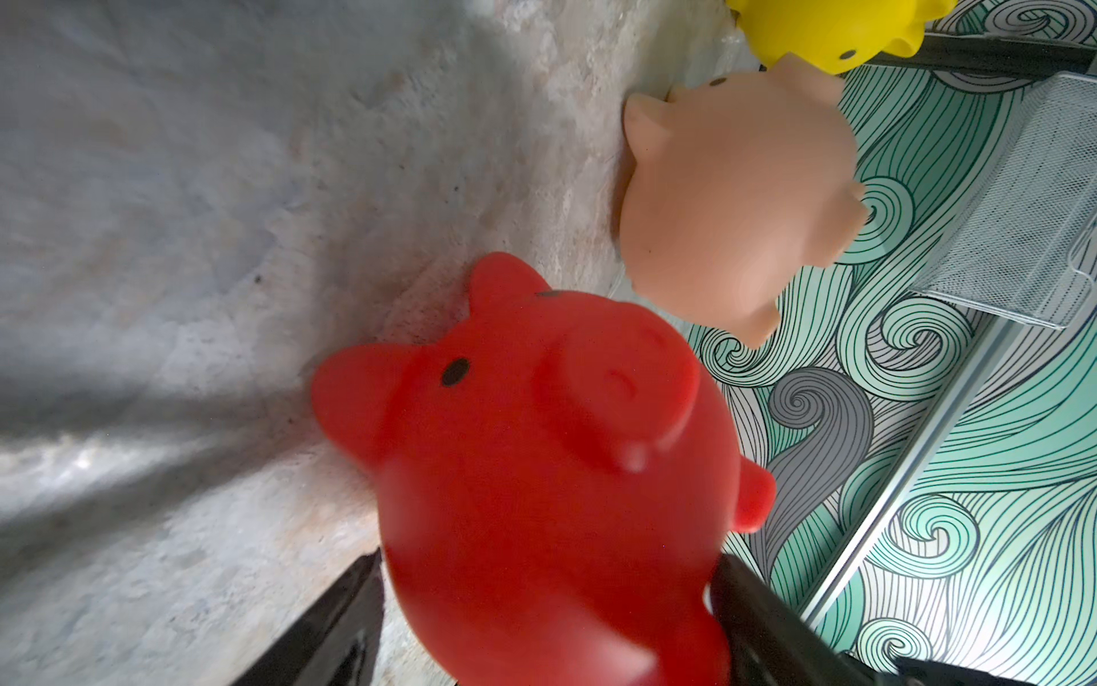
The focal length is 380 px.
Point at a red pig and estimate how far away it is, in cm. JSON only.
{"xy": [552, 474], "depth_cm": 7.6}
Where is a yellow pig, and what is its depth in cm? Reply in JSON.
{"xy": [832, 29], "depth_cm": 21.5}
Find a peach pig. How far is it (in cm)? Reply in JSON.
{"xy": [729, 196], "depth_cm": 16.7}
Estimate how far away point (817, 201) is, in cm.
15.7
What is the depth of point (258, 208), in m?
0.07
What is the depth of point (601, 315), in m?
0.09
